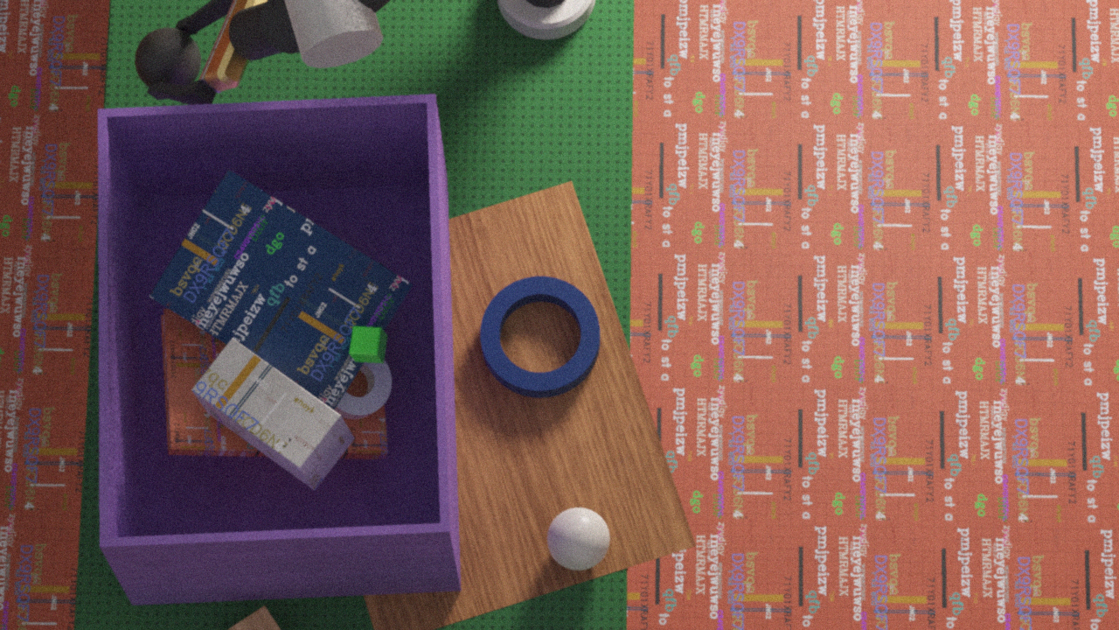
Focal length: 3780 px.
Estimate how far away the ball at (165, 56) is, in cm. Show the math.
Physical size ≈ 6.0 cm
Edge pixels: (134, 58), (200, 55)
Size in pixels = √((200 − 134)² + (58 − 55)²) = 66 px
Depth = focal length × physical size ÷ size in pixels = 3780 × 6.0 ÷ 66 = 343.6 cm
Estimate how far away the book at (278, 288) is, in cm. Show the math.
Physical size ≈ 17.1 cm
Edge pixels: (188, 233), (351, 334)
Size in pixels = √((351 − 188)² + (334 − 233)²) = 192 px
Depth = focal length × physical size ÷ size in pixels = 3780 × 17.1 ÷ 192 = 336.7 cm
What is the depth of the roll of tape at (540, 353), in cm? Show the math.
Physical size ≈ 11.5 cm
Edge pixels: (540, 276), (540, 397)
Size in pixels = 397 − 276 = 121 px
Depth = focal length × physical size ÷ size in pixels = 3780 × 11.5 ÷ 121 = 359.3 cm
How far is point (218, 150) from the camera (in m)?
3.446
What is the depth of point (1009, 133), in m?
4.290
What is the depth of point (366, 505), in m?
3.464
